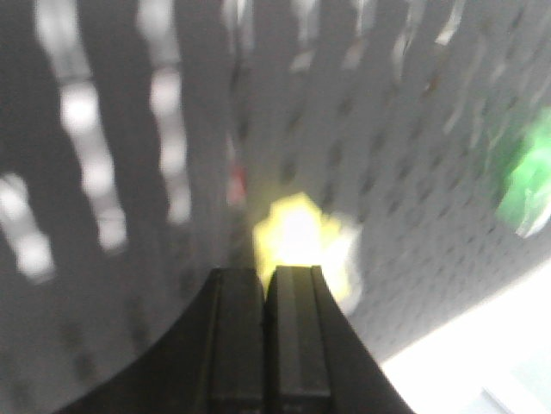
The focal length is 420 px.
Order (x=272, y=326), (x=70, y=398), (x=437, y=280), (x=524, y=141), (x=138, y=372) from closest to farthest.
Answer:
(x=138, y=372), (x=272, y=326), (x=70, y=398), (x=524, y=141), (x=437, y=280)

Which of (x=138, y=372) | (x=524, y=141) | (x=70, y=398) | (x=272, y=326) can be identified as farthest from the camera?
(x=524, y=141)

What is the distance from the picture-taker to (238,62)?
0.090 m

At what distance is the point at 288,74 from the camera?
0.100 m

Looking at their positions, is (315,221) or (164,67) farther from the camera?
(315,221)

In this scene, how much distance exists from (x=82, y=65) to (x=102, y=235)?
0.041m

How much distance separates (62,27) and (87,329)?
81 millimetres

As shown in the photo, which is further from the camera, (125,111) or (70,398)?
(70,398)

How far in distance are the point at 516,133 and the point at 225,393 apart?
6.46 inches

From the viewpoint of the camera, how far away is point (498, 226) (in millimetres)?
230

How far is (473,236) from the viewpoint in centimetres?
22.0

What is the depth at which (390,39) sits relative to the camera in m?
0.111

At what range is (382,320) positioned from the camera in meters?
0.222

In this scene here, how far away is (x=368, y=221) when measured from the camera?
0.158 m

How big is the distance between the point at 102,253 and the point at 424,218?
131 millimetres

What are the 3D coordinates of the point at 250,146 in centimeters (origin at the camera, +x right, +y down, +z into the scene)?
(-0.4, -1.1, 10.6)

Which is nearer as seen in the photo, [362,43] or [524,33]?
[362,43]

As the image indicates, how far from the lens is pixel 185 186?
10.3cm

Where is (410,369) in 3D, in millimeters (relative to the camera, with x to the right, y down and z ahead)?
(94, 118, 280)

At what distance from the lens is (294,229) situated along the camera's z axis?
0.430 feet

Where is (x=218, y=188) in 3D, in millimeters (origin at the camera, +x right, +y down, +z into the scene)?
(-12, 0, 109)

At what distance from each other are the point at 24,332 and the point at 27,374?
18mm

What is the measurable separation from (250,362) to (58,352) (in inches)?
2.69
